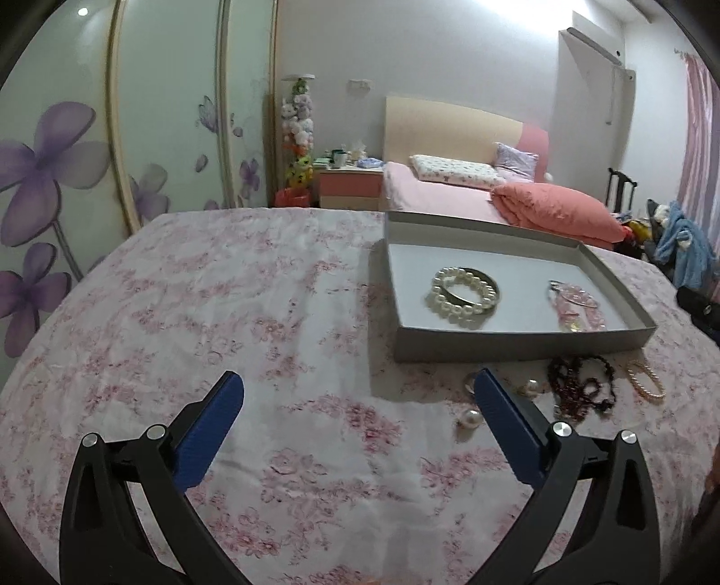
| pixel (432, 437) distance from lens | 14.6 cm |
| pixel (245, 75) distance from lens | 119.1 cm |
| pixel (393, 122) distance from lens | 181.1 cm |
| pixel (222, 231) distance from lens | 35.4 cm |
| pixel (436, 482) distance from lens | 12.3 cm |
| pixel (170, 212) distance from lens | 89.3 cm |
